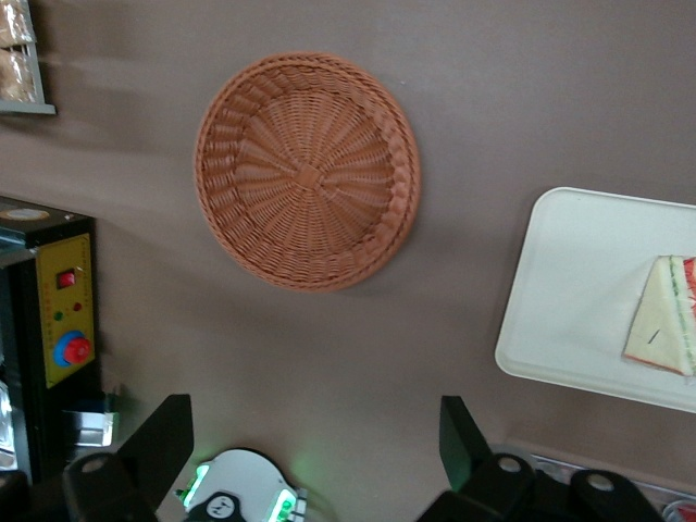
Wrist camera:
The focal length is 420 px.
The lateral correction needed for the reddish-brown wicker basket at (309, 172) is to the left.
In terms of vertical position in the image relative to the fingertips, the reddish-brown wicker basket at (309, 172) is further up.
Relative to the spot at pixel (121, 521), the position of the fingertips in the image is higher.
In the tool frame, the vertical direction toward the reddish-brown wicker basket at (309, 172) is up.
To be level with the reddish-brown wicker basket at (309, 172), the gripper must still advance 0.418 metres.
